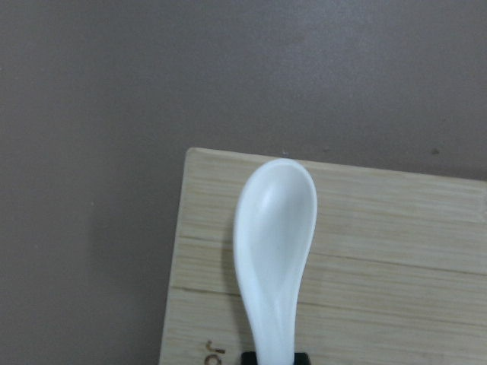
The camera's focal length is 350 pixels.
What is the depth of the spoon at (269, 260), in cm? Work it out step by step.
True size: about 3.0 cm
Opposite edges: (234, 255), (304, 266)
Size in pixels = sqrt((304 - 234)^2 + (266 - 255)^2) = 71 px
Distance = focal length * true size / size in pixels = 350 * 3.0 / 71 = 14.8 cm
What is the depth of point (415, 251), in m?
0.157
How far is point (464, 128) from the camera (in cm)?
17.7
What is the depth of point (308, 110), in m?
0.178
